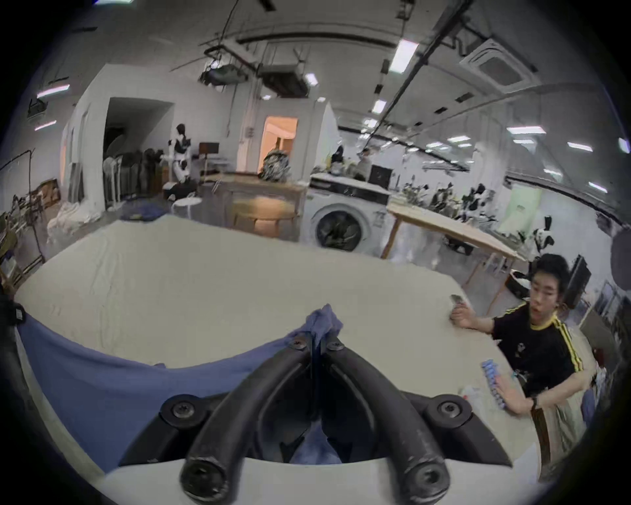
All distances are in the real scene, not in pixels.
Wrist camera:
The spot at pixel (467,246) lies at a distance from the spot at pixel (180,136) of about 6.2 metres.
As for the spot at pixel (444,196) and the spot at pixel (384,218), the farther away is the spot at pixel (444,196).
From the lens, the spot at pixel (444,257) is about 2.9 metres away.
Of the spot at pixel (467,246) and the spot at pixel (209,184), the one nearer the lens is the spot at pixel (467,246).
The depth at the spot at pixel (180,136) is 2.5 metres.
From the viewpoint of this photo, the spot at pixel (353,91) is 5.8 metres away.
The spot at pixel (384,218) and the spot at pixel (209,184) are 5.1 metres apart.
